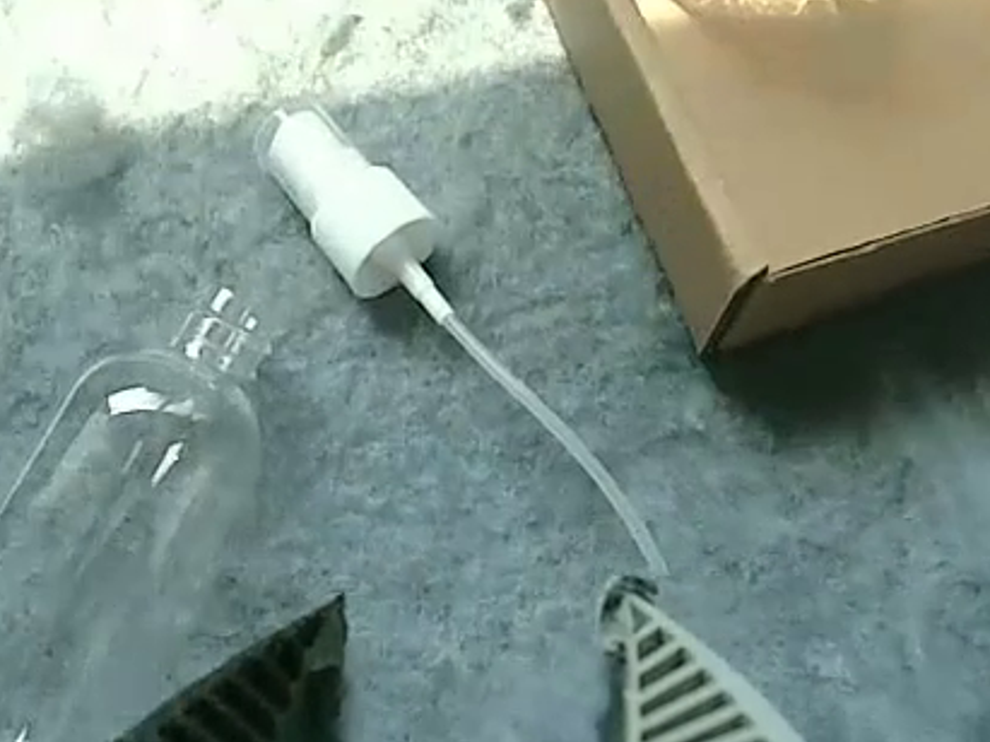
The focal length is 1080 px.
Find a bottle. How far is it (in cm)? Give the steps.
Location: (49, 649)
Edges: (0, 507), (188, 629)
Size in pixels = sqrt((188 - 0)^2 + (629 - 507)^2) = 224 px
Physical size: about 5.0 cm
Distance = focal length * physical size / size in pixels = 1080 * 5.0 / 224 = 24.1 cm
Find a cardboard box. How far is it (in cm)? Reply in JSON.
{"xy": [820, 148], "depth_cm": 23.1}
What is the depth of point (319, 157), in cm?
22.9
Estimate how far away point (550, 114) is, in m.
0.239
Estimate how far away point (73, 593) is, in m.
0.231
